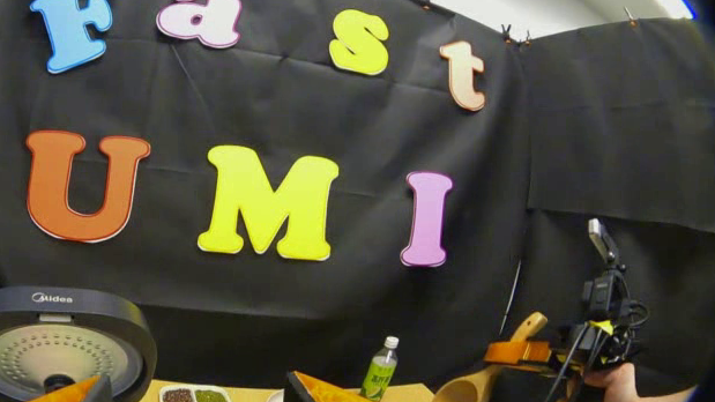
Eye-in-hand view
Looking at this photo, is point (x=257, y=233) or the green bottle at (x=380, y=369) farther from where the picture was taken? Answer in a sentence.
Of point (x=257, y=233) and the green bottle at (x=380, y=369), the more distant from the viewpoint is point (x=257, y=233).
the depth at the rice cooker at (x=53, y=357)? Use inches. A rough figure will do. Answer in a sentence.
The z-distance from the camera to the rice cooker at (x=53, y=357) is 10 inches.
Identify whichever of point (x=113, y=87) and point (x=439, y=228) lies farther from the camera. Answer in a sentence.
Between point (x=113, y=87) and point (x=439, y=228), the more distant from the lens is point (x=439, y=228).
